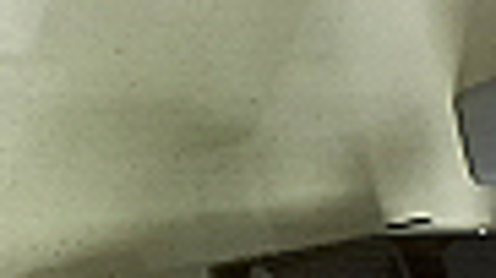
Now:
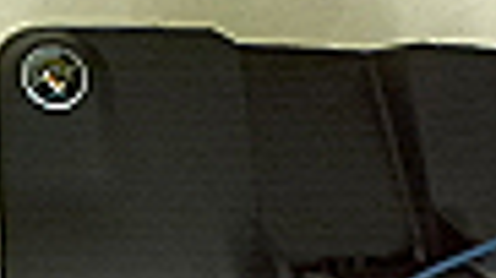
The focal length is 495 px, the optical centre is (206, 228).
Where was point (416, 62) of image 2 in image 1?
[454, 264]
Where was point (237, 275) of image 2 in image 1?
out of view
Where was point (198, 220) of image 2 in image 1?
out of view
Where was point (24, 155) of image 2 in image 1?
out of view
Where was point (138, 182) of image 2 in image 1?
out of view
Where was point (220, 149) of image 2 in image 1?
out of view
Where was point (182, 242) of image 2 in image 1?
out of view
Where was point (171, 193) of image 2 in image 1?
out of view
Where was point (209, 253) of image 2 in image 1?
out of view
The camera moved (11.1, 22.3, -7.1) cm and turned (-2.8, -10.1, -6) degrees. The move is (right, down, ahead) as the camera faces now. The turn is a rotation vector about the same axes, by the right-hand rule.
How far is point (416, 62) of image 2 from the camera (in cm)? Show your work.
Match in image 1: (454, 264)
Lens distortion: small
Corrected for the turn = (454, 264) rotated by (2.8, 10.1, 6) degrees = (569, 276)
Shift in y = 276 − 62 = 214 px
Pixels from centre = 276 − 228 = 48 px
Depth = (focal length × move down − pixels from centre × move ahead) / shift = (495 × 22.3 − 48 × (-7.1)) / 214 = (11038.5 − (-340.8)) / 214 = 11379.3 / 214 = 53.2 cm
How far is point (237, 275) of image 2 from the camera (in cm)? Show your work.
Match in image 1: out of view, so can't triangulate
Estimated depth ≈ 42.7 cm
